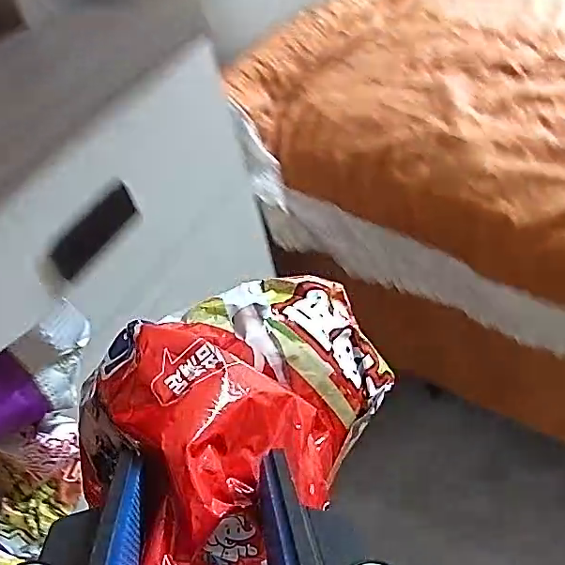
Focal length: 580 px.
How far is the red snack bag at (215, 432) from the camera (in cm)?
13.3
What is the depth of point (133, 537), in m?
0.103
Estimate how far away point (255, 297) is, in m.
0.142
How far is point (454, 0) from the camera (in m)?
0.838
